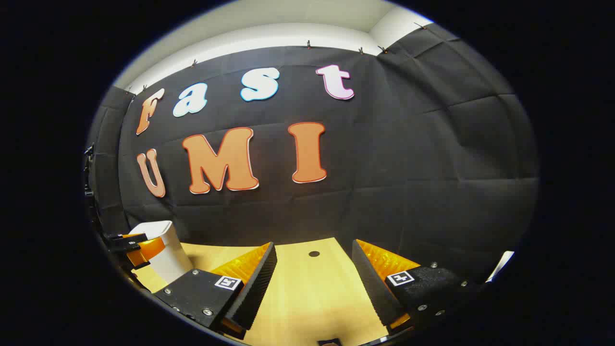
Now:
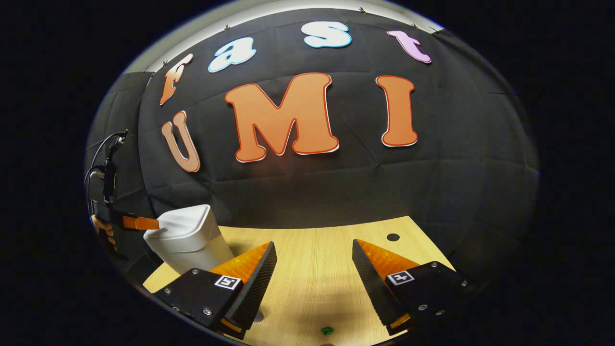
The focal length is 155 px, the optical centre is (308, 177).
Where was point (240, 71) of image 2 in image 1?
[194, 120]
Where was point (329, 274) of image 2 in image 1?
hidden
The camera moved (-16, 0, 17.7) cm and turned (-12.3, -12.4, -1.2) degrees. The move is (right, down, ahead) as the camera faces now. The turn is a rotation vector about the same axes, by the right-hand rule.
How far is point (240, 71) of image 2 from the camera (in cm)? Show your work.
Same point in image 1: (194, 120)
Lens distortion: too large to triangulate
Depth by eye ≈ 36.6 cm
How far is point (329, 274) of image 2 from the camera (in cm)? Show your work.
Same point in image 1: hidden, so can't triangulate
Depth by eye ≈ 32.8 cm
